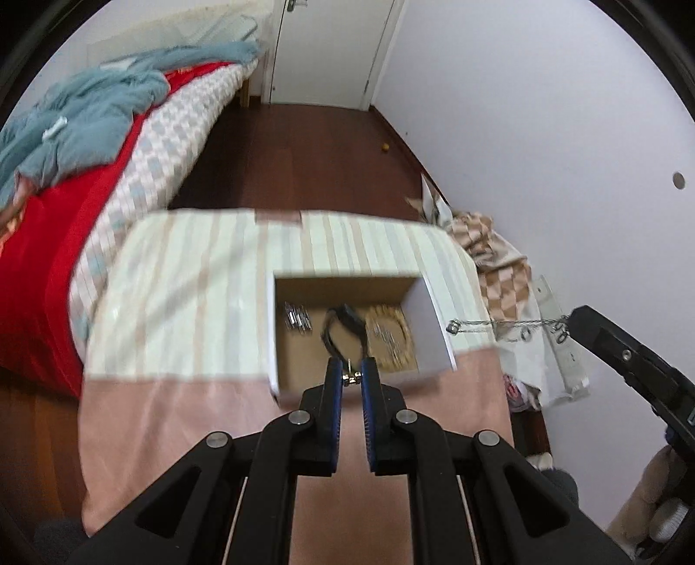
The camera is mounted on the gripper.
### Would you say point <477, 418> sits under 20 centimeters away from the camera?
No.

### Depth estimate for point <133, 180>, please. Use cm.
35.7 centimeters.

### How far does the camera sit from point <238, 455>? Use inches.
2.7 inches.

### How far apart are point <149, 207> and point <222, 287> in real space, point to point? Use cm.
26.5 centimeters.

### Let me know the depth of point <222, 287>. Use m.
0.318 meters.

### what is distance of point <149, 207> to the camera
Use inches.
14.7 inches.

